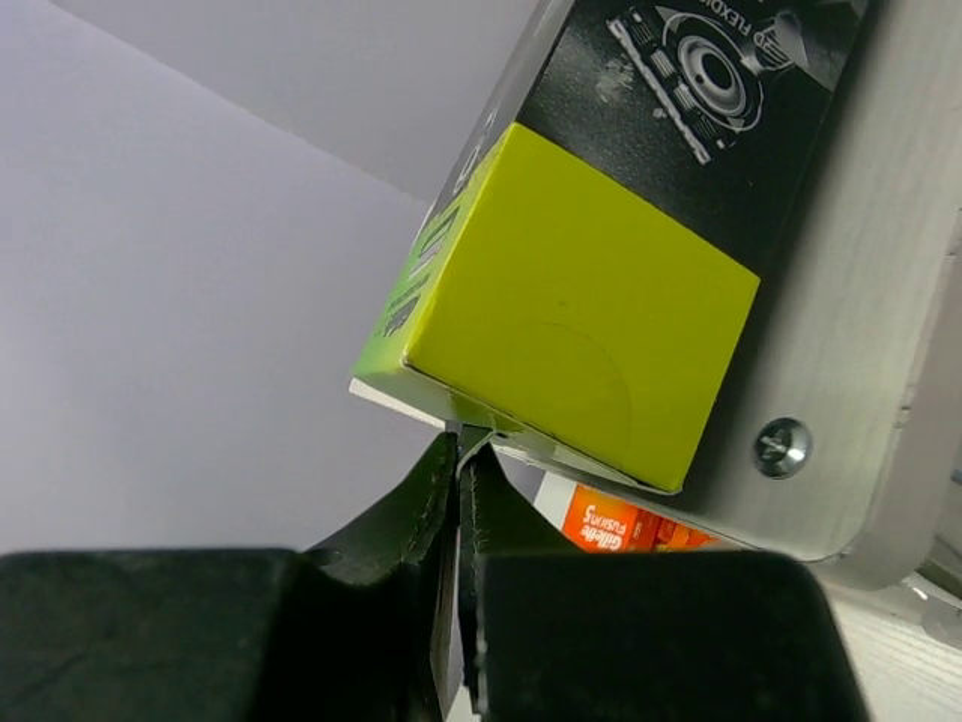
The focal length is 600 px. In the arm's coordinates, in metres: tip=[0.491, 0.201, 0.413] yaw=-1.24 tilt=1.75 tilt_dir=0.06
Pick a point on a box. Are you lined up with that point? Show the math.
Box: pixel (573, 297)
Where the gripper would land if lowered straight down: (579, 501)
Error right in the image ≈ 0.051 m
Error up in the image ≈ -0.017 m, ignoring height (the point only appears above the landing spot because of the viewpoint)
Image right, in the arm's axes = (cos(yaw), sin(yaw)) = (cos(-1.24), sin(-1.24)) = (0.325, -0.946)
Image up, in the arm's axes = (-sin(yaw), cos(yaw)) = (0.946, 0.325)
Move = error right × image right + error up × image up = 0.051 × (0.325, -0.946) + (-0.017) × (0.946, 0.325) = (0.000, -0.054) m
Goal = tip + move = (0.491, 0.201) + (0.000, -0.054) = (0.491, 0.147) m
Distance to move = √(0.000² + (-0.054)²) = 0.054 m
Lined up (within 0.02 m)? 0.054 ≥ 0.02, so no
